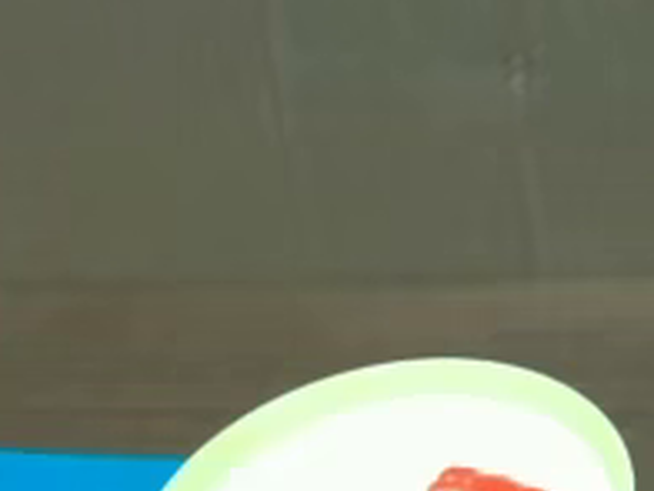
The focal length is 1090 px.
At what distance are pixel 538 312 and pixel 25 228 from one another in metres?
0.378

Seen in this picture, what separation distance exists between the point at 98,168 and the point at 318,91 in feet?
0.560

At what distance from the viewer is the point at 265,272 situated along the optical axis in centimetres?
72.1

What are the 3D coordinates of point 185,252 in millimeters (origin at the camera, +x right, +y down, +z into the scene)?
(-90, 6, 740)

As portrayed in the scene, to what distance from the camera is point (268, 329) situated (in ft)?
2.121

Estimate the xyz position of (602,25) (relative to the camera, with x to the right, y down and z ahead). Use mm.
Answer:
(149, -119, 577)

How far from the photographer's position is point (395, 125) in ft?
2.123

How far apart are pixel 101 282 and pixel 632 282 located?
36.7cm

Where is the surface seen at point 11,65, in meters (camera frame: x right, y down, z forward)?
(-0.198, -0.114, 0.742)

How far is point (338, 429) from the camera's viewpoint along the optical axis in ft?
1.516

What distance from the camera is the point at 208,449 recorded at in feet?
1.481

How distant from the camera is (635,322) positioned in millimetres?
563

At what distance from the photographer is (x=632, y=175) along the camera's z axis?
0.598m

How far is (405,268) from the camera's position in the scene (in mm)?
678

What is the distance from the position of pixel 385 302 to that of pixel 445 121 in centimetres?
11.2

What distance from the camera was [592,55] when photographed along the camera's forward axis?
0.585 meters
